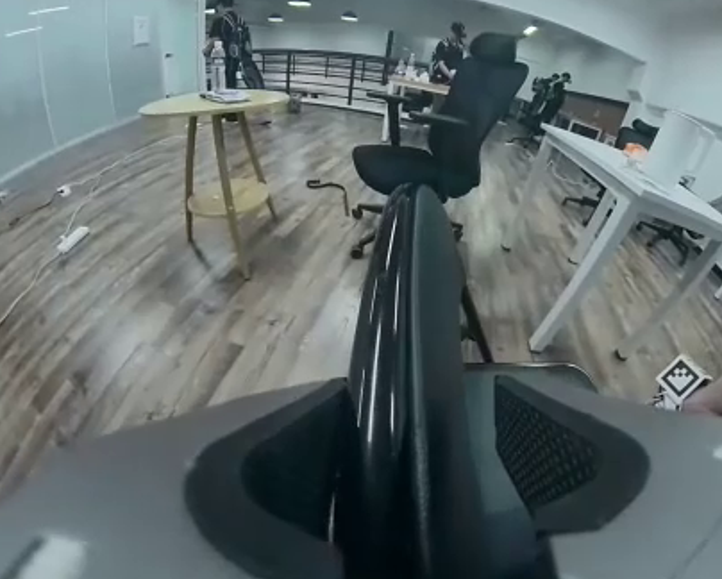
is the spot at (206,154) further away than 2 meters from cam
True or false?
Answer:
True
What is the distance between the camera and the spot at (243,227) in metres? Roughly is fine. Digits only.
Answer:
1.5
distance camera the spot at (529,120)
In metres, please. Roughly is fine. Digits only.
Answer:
3.5
